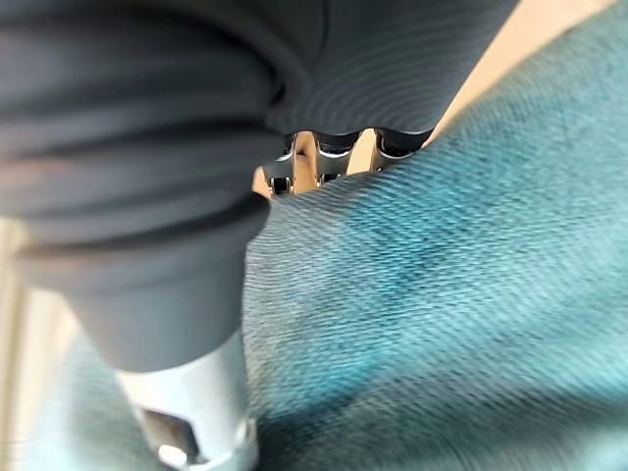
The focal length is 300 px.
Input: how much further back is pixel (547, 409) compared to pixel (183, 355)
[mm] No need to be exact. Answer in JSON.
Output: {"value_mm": 30}
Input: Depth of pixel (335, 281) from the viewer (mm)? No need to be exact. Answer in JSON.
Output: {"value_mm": 89}
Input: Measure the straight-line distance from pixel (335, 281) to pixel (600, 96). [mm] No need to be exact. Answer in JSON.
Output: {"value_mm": 125}
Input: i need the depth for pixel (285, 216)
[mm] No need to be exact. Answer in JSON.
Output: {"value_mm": 99}
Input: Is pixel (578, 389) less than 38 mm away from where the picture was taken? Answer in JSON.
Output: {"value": false}
